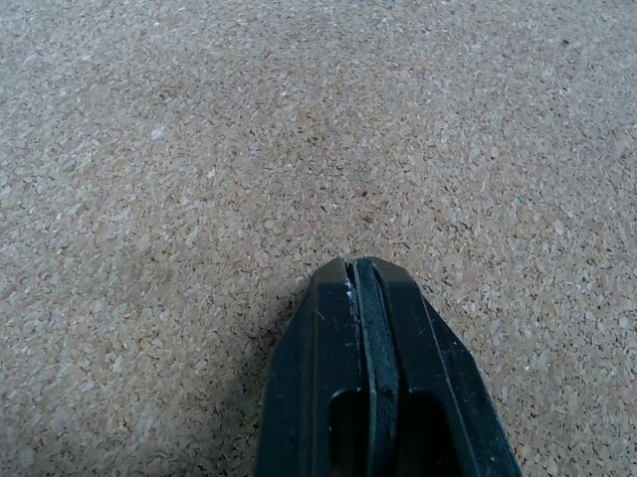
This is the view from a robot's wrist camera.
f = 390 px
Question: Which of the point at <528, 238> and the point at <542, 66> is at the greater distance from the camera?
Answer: The point at <542, 66>

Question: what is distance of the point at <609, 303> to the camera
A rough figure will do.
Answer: Around 0.11 m

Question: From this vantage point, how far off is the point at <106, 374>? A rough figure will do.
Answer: Around 0.09 m

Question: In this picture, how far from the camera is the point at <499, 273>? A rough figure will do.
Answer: Around 0.11 m

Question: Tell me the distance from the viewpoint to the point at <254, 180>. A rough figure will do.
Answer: Around 0.12 m

